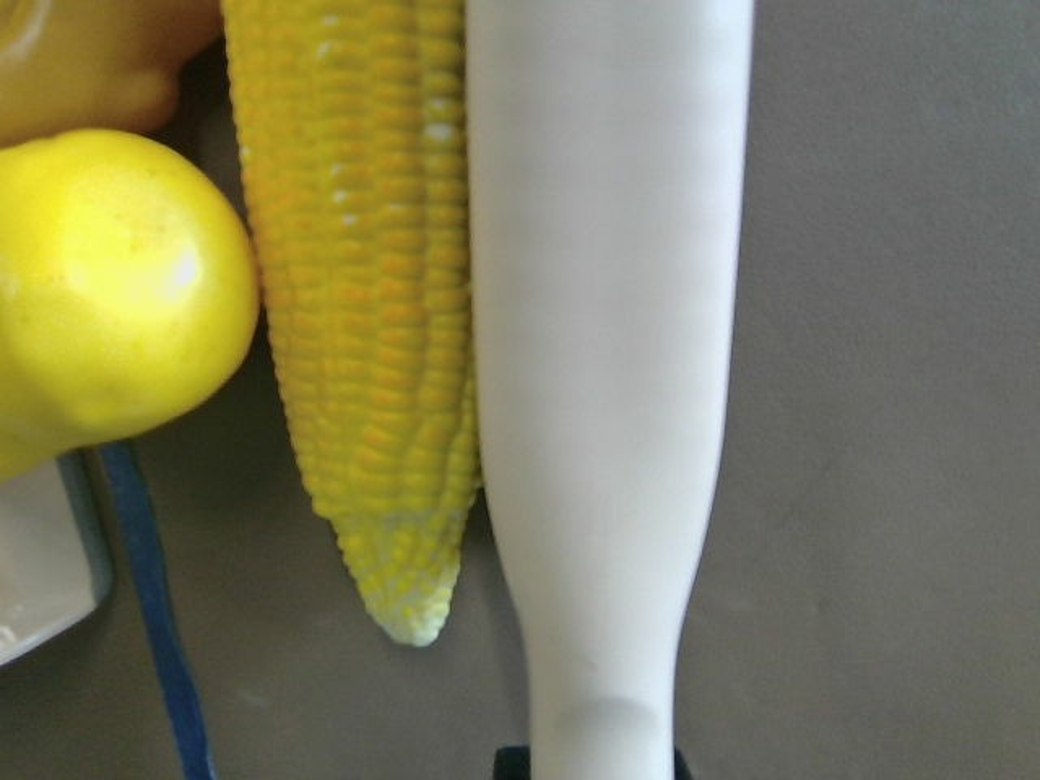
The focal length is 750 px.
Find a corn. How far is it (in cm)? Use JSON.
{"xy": [348, 104], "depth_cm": 11.5}
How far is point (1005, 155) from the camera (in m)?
0.153
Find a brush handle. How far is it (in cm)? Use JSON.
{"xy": [608, 104], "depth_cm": 9.0}
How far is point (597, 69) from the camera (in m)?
0.089
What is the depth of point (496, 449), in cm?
10.6
